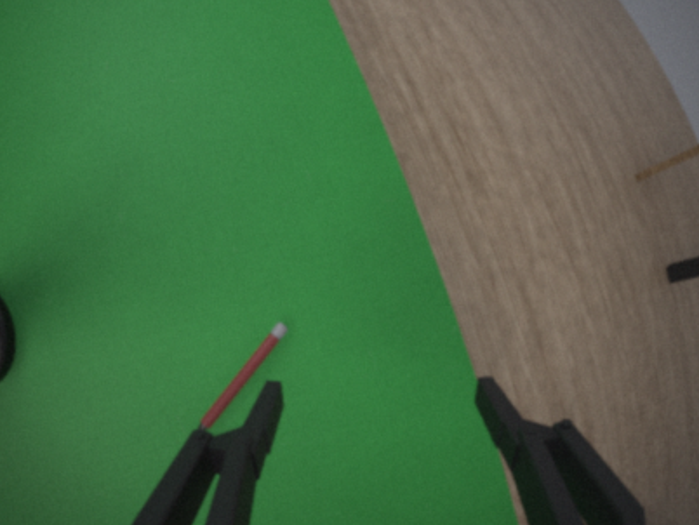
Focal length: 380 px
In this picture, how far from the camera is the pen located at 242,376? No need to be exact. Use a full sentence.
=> The scene depth at the pen located at 242,376 is 0.27 m.
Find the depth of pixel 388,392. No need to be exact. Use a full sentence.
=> The distance from the camera to pixel 388,392 is 0.32 m.
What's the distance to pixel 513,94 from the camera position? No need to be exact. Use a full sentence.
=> From the lens, pixel 513,94 is about 1.56 m away.
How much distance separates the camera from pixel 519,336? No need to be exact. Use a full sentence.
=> The camera is separated from pixel 519,336 by 1.31 m.
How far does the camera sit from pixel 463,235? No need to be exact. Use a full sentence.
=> Pixel 463,235 appears at a camera distance of 1.31 m.
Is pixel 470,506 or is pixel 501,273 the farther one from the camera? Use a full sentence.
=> Out of pixel 470,506 and pixel 501,273, the one further from the camera is pixel 501,273.
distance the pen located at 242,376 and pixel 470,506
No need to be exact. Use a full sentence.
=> The estimated distance from pixel 470,506 to the pen located at 242,376 is 0.27 m.
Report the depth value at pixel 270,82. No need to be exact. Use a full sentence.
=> Along the camera's viewing axis, pixel 270,82 is 0.33 m out.
